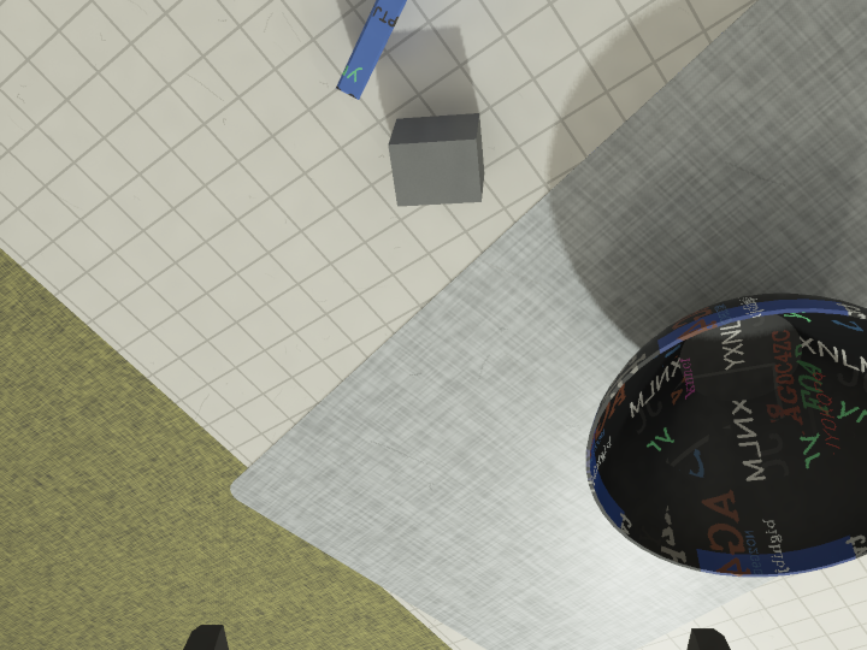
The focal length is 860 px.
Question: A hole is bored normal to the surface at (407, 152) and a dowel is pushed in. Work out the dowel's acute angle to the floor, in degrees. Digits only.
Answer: 90

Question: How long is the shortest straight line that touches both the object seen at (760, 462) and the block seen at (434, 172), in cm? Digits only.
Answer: 7.8

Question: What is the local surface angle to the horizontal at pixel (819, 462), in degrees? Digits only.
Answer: 53

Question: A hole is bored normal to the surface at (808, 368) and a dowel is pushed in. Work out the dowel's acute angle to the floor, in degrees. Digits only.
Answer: 44

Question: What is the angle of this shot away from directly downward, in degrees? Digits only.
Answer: 36

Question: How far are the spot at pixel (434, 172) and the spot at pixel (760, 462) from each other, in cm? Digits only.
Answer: 19.2

